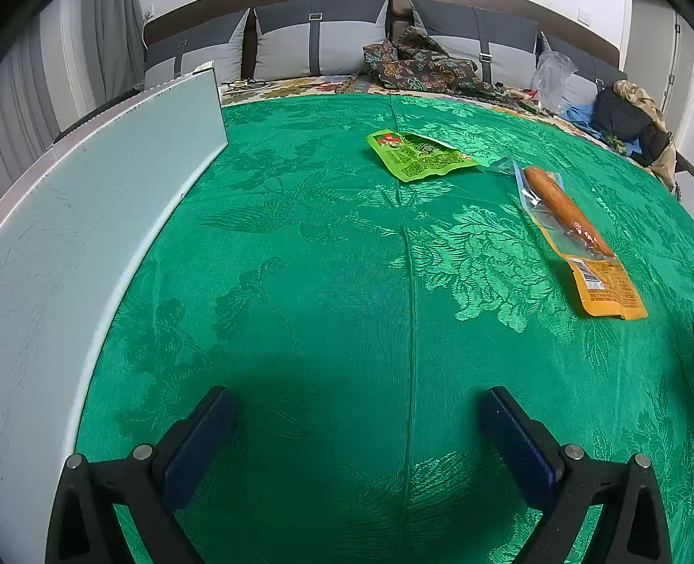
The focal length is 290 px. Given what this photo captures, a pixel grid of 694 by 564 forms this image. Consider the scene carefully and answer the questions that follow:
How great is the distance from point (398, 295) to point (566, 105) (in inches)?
55.30

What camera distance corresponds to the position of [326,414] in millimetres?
106

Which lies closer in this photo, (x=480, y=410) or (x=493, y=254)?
(x=480, y=410)

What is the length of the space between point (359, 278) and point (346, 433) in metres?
0.08

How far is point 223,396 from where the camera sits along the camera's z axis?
98mm

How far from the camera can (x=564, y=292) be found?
142mm

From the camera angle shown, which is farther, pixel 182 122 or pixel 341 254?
pixel 182 122

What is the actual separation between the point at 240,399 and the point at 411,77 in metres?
0.98

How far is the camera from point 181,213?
0.678 ft

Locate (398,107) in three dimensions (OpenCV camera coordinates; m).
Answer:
(0.073, -0.259, 0.367)

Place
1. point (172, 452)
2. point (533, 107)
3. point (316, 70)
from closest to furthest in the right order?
point (172, 452), point (533, 107), point (316, 70)

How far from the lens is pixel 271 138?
294 millimetres

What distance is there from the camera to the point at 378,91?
0.72 m

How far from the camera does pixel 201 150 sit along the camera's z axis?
0.24m

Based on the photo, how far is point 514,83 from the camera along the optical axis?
2.768 ft

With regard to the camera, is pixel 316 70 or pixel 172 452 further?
pixel 316 70

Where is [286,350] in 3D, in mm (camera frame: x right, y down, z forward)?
(-28, 31, 126)

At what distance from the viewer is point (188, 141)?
0.719 feet

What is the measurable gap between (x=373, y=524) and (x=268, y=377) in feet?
0.24

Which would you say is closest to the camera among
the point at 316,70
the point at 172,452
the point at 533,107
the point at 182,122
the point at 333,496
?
the point at 172,452

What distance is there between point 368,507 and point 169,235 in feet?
0.70

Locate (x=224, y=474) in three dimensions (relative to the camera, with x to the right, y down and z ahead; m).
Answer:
(-0.050, 0.075, 0.089)

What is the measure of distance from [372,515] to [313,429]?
0.135 feet
